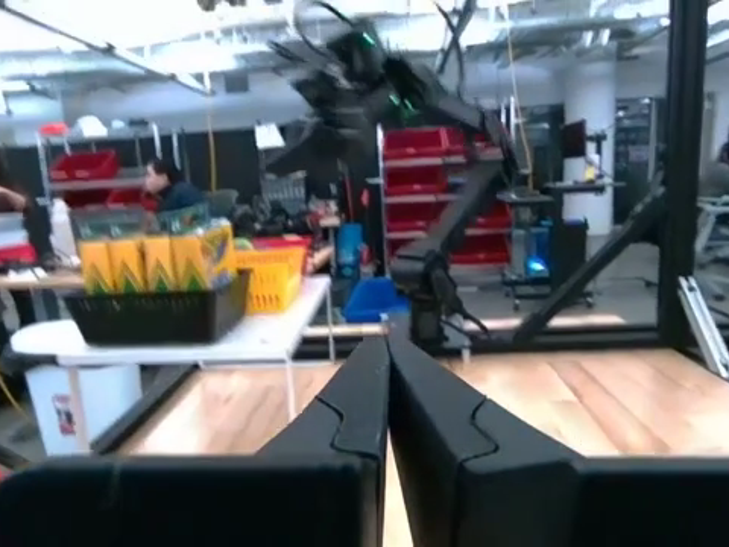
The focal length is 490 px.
the camera and the point at <511, 368> more than 140 cm apart?
nope

Give me the depth of the point at <108, 37>. Report lengths in centimetres.
411

Distance from the point at <541, 98> to the point at <166, 303>? Report lengths in centimetres.
471

Which is the far one, the point at <111, 98> or the point at <672, 366>?
point at <111, 98>

depth of the point at <585, 177> relative to the point at <166, 303>, how much more
Report lengths in centimetres.
346

Range to the point at <541, 98>? Report lengths in centimetres.
449

What is the direct line distance between the point at <108, 37> and the point at <111, 98>? Report lengths in centimetres.
59

